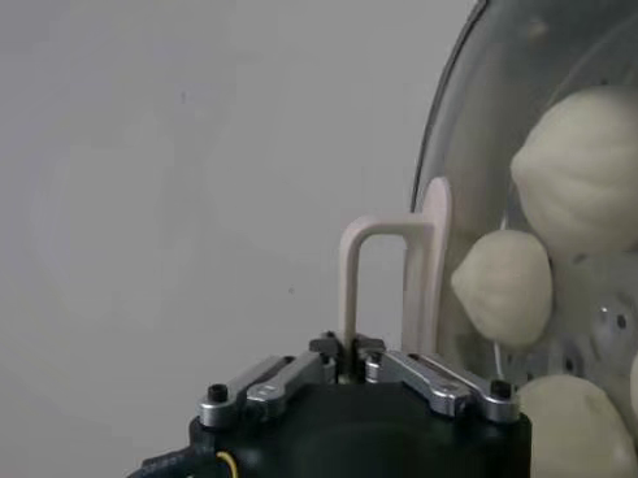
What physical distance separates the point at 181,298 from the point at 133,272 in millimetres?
67

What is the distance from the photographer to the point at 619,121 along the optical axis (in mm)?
170

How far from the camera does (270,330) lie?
0.537 metres

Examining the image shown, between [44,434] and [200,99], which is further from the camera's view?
[44,434]

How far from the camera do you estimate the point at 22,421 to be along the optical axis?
0.554 metres

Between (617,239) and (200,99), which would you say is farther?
(200,99)

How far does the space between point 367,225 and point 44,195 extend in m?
0.469

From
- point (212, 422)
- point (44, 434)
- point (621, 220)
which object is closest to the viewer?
point (212, 422)

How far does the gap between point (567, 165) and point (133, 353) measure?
526mm

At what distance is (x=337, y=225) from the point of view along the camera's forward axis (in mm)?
522

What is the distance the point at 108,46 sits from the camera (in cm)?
49.6

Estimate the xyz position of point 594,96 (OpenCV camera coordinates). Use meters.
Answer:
(0.119, -0.061, 0.182)

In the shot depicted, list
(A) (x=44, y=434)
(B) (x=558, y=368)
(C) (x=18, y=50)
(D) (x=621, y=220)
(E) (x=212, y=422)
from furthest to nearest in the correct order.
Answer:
(A) (x=44, y=434) → (C) (x=18, y=50) → (B) (x=558, y=368) → (D) (x=621, y=220) → (E) (x=212, y=422)

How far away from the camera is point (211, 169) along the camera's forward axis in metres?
0.510

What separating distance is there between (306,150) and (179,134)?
150 millimetres

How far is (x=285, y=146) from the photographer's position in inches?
20.01

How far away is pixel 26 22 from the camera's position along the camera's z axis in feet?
1.621

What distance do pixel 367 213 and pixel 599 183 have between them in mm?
352

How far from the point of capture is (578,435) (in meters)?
0.190

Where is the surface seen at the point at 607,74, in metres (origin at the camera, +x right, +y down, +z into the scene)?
(0.144, -0.082, 0.210)

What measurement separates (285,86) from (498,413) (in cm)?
43.8

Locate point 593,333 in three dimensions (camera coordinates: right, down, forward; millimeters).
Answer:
(146, 50, 223)

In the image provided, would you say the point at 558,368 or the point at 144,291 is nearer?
the point at 558,368
